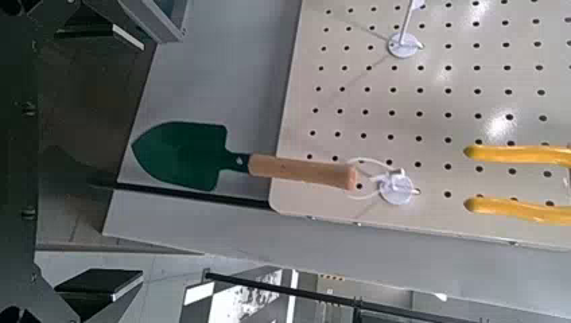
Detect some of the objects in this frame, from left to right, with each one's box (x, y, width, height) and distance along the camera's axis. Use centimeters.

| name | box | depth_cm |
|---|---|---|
| green garden trowel | [132, 121, 225, 70] | 26.6 |
| white pegboard | [269, 0, 302, 249] | 31.6 |
| white pegboard hook | [347, 157, 73, 49] | 30.1 |
| white pegboard hook | [388, 0, 38, 58] | 34.3 |
| yellow handled pliers | [465, 145, 106, 80] | 20.7 |

